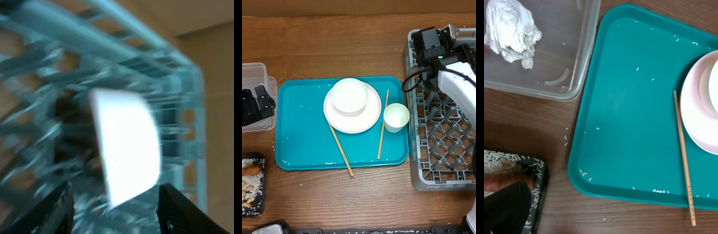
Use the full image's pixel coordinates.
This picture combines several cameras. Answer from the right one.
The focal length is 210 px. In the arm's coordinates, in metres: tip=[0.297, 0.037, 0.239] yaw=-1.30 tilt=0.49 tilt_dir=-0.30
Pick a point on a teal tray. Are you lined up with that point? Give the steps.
Teal tray: pixel (626, 110)
Spot straight below the gripper: (588, 131)
Offset right in the picture ~ 0.061 m
Offset up in the picture ~ 0.032 m
Picture right, in the arm's axes = (cos(yaw), sin(yaw)) = (cos(-1.30), sin(-1.30)) = (0.267, -0.964)
Picture up, in the arm's axes = (-sin(yaw), cos(yaw)) = (0.964, 0.267)
Move = offset right * picture right + offset up * picture up = 0.061 * (0.267, -0.964) + 0.032 * (0.964, 0.267) = (0.047, -0.050) m
Goal = tip + move = (0.297, 0.037) + (0.047, -0.050) = (0.344, -0.013) m
Length of the move = sqrt(0.047**2 + (-0.050)**2) = 0.069 m
Lined up (within 0.02 m)? 0.069 >= 0.02, so no
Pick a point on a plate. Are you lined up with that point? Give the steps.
Plate: pixel (709, 133)
Spot straight below the gripper: (588, 131)
Offset right in the picture ~ 0.217 m
Offset up in the picture ~ -0.007 m
Picture right, in the arm's axes = (cos(yaw), sin(yaw)) = (cos(-1.30), sin(-1.30)) = (0.267, -0.964)
Picture up, in the arm's axes = (-sin(yaw), cos(yaw)) = (0.964, 0.267)
Move = offset right * picture right + offset up * picture up = 0.217 * (0.267, -0.964) + (-0.007) * (0.964, 0.267) = (0.051, -0.211) m
Goal = tip + move = (0.297, 0.037) + (0.051, -0.211) = (0.348, -0.174) m
Length of the move = sqrt(0.051**2 + (-0.211)**2) = 0.217 m
Lined up (within 0.02 m)? 0.217 >= 0.02, so no
